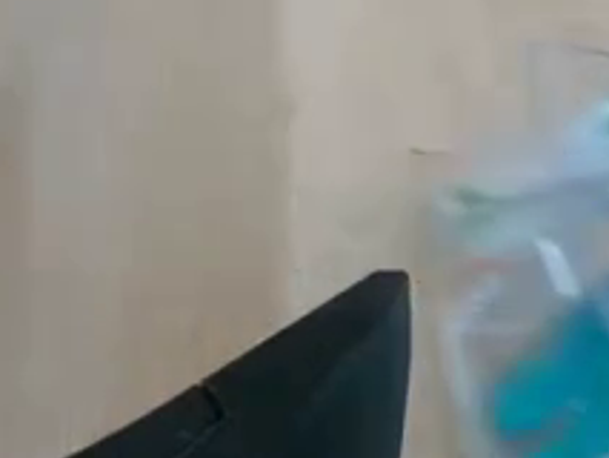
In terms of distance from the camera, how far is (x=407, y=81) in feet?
1.182

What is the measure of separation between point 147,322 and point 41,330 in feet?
0.086

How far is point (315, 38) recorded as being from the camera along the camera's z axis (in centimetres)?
35.5

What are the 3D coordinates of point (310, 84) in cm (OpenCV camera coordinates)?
(0.3, -5.3, 34.1)

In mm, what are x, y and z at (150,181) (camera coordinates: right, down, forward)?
(-44, -15, 296)

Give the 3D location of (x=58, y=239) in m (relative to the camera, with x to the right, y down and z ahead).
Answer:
(-0.065, 0.002, 0.276)

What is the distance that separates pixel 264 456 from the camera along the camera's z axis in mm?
67

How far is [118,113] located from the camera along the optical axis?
0.306 metres

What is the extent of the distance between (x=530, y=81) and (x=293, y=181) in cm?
13.2

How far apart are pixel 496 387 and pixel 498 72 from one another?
152 millimetres

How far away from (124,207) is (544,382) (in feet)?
0.435

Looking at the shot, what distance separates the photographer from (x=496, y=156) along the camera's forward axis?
1.163ft

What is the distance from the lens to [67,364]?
0.257 metres

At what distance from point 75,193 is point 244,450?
0.227m

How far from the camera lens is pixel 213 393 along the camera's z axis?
77mm

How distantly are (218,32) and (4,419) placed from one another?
0.502 feet

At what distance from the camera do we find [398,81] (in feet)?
1.175

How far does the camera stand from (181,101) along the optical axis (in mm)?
317
